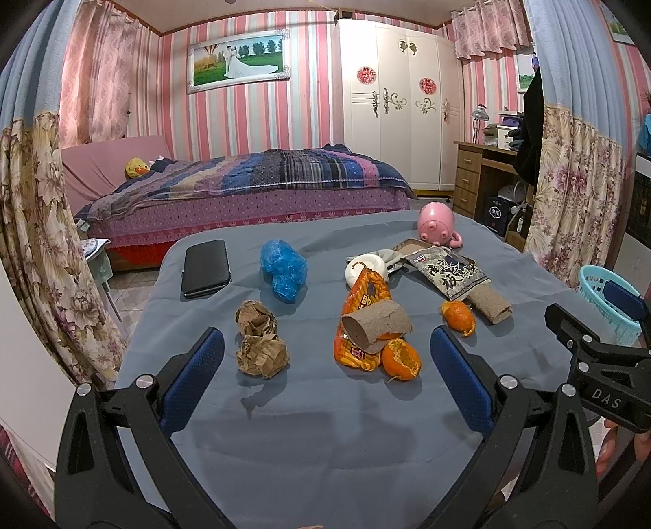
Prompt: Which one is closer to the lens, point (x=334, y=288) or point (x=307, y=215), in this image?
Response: point (x=334, y=288)

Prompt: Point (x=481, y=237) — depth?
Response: around 493 mm

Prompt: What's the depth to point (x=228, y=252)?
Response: around 445 mm

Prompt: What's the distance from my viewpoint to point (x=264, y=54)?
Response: around 2289 mm

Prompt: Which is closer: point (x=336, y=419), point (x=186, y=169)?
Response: point (x=336, y=419)

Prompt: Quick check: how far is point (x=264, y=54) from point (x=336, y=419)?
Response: around 3488 mm

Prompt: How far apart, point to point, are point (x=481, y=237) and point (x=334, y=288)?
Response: around 381 mm

